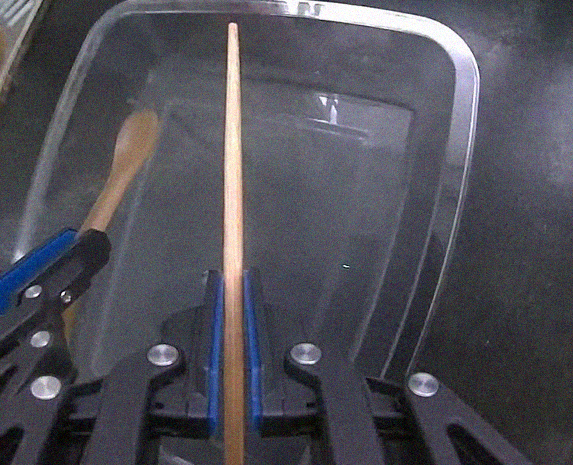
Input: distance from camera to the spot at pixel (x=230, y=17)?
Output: about 163 mm
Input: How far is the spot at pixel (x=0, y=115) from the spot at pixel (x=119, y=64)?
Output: about 172 mm
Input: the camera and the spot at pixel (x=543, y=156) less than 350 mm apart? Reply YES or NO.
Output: YES
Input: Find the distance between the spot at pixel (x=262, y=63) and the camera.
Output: about 194 mm
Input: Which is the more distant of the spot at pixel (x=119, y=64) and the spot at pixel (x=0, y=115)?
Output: the spot at pixel (x=0, y=115)
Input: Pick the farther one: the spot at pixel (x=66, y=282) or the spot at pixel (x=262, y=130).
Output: the spot at pixel (x=262, y=130)
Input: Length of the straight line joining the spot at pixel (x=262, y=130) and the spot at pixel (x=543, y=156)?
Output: about 153 mm
